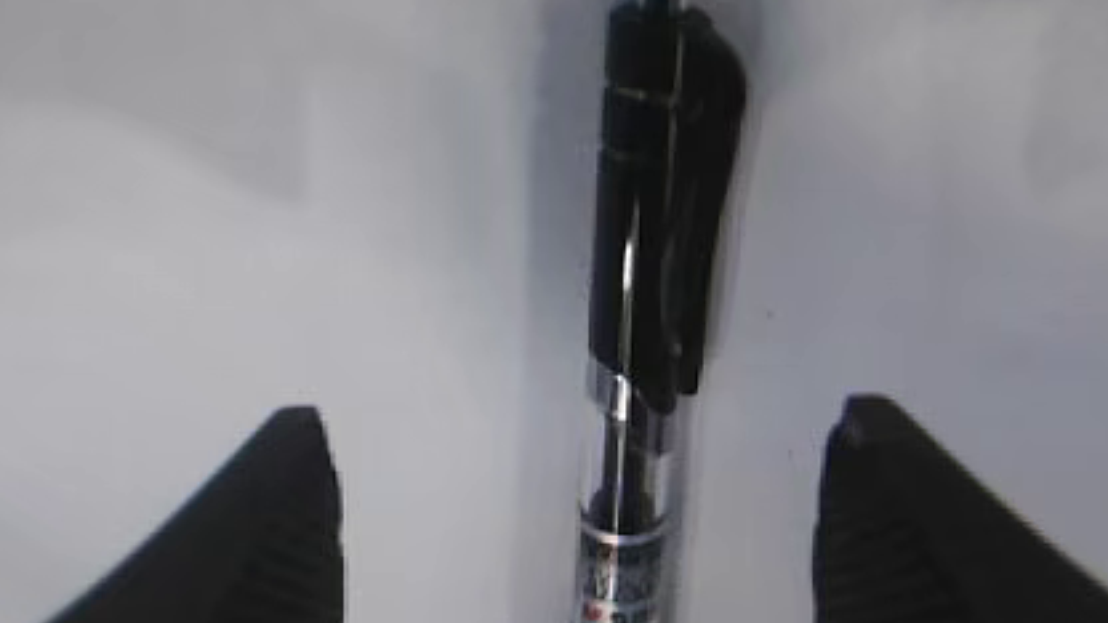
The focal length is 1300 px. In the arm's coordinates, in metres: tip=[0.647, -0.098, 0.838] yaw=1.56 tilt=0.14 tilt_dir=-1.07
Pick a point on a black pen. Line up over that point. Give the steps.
Black pen: pixel (640, 379)
Where the gripper would land: (599, 249)
Offset right in the image ≈ 0.005 m
Offset up in the image ≈ -0.017 m
Image right, in the arm's axes = (cos(yaw), sin(yaw)) = (cos(1.56), sin(1.56)) = (0.011, 1.000)
Image up, in the arm's axes = (-sin(yaw), cos(yaw)) = (-1.000, 0.011)
Move = offset right × image right + offset up × image up = 0.005 × (0.011, 1.000) + (-0.017) × (-1.000, 0.011) = (0.017, 0.005) m
Target = tip + move = (0.647, -0.098) + (0.017, 0.005) = (0.664, -0.093) m
Distance to move = √(0.017² + 0.005²) = 0.018 m
Lined up before moving (within 0.02 m)? 0.018 < 0.02, so yes
